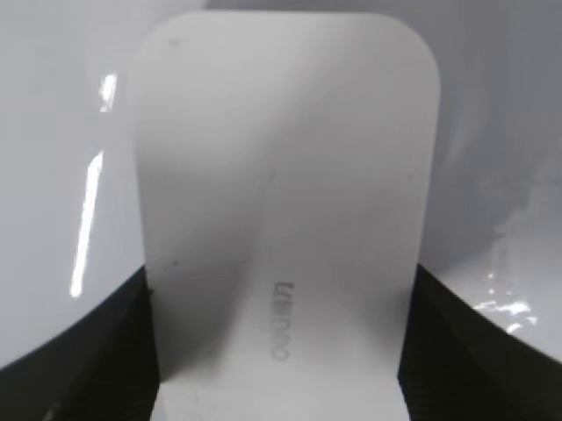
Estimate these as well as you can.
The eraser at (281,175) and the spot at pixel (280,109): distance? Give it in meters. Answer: Roughly 0.014 meters in a straight line.
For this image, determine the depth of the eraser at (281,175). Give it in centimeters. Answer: The camera is 9.2 centimeters from the eraser at (281,175).
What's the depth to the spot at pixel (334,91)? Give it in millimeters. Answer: 87 millimeters from the camera.
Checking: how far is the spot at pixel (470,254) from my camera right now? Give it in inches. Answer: It's roughly 5.6 inches from the lens.
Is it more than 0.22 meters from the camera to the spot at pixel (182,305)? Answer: no
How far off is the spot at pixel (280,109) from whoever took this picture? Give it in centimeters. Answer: That's 8.8 centimeters.
